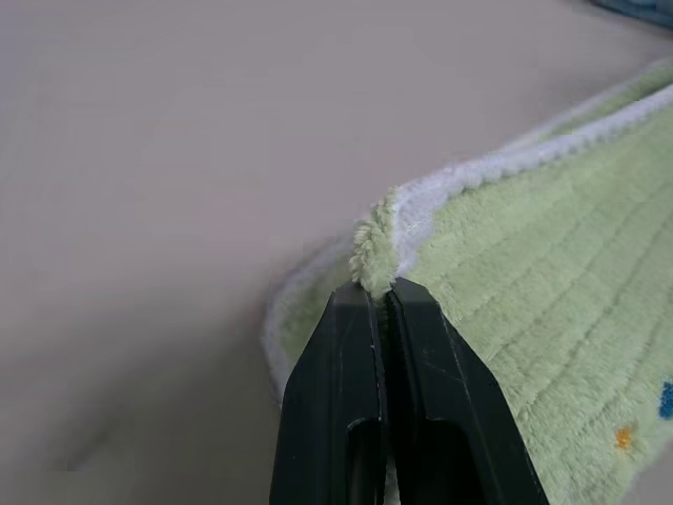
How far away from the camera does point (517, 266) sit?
13.0cm

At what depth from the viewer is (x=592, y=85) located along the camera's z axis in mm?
279

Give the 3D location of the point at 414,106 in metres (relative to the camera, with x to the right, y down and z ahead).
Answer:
(0.047, -0.090, 0.250)

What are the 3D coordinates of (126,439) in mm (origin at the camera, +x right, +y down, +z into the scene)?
(-59, 52, 115)

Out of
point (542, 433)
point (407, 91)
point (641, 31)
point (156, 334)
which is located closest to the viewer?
point (542, 433)

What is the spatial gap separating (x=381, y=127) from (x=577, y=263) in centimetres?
13.1

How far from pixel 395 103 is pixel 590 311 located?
0.170 m

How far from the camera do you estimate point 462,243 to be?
12.5 centimetres

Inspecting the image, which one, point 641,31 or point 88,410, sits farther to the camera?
point 641,31

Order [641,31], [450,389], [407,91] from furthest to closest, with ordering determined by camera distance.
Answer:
[641,31]
[407,91]
[450,389]

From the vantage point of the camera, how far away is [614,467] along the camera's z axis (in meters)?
0.100

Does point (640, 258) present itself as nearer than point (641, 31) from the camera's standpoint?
Yes

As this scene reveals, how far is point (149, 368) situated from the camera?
129 mm

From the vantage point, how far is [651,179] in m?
0.182

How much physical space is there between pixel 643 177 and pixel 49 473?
0.243 metres

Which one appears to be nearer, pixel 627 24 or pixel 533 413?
pixel 533 413

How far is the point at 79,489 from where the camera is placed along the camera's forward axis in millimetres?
107

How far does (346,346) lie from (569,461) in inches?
2.74

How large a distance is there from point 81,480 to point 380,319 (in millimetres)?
93

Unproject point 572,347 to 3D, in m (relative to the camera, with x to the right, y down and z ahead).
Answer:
(0.067, 0.026, 0.117)

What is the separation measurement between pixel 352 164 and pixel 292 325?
0.102 meters

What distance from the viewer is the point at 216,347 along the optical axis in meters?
0.135

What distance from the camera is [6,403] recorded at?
4.74 inches
